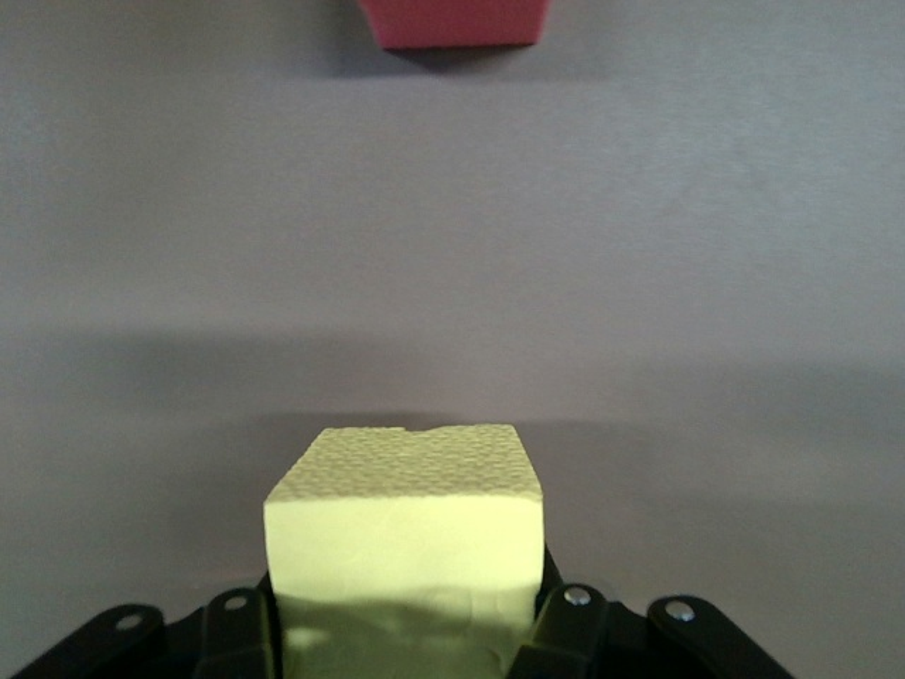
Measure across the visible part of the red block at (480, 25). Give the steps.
Actual size ≈ 5.9 cm
Edge pixels: (369, 25), (542, 25)
Apparent size = 542 − 369 = 173 px
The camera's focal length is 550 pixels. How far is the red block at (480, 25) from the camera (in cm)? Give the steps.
Depth = focal length × actual size / apparent size = 550 × 5.9 / 173 = 18.8 cm
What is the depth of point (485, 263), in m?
0.218
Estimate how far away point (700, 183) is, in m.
0.210
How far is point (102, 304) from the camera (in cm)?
22.9
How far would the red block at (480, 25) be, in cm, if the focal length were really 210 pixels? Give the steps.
Depth = focal length × actual size / apparent size = 210 × 5.9 / 173 = 7.2 cm
